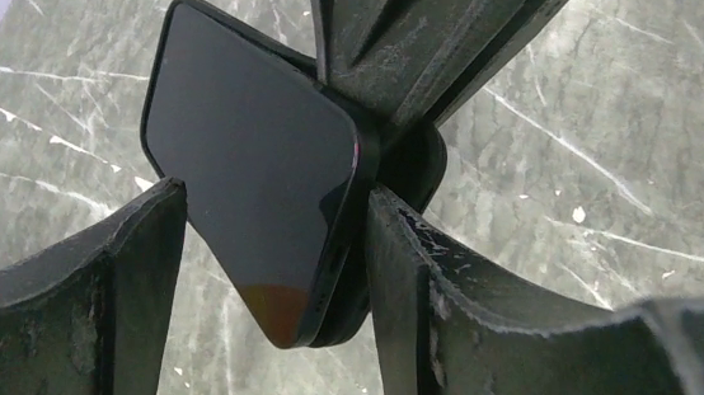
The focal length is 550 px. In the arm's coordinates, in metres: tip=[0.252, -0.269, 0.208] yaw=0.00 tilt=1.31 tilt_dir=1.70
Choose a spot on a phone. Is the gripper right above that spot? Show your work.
Phone: at (264, 142)
Going straight down, the gripper lands at: (291, 198)
Gap right in the image ≈ -0.012 m
Gap up in the image ≈ 0.020 m
Image right, in the arm's axes = (cos(yaw), sin(yaw)) = (cos(0.00), sin(0.00)) = (1.000, 0.000)
Image up, in the arm's axes = (-sin(yaw), cos(yaw)) = (0.000, 1.000)
Move = gap right × image right + gap up × image up = -0.012 × (1.000, 0.000) + 0.020 × (0.000, 1.000) = (-0.012, 0.020) m
New position = tip + move = (0.252, -0.269) + (-0.012, 0.020) = (0.240, -0.249) m
Distance to move = √((-0.012)² + 0.020²) = 0.023 m
Lined up (within 0.02 m)? 0.023 ≥ 0.02, so no
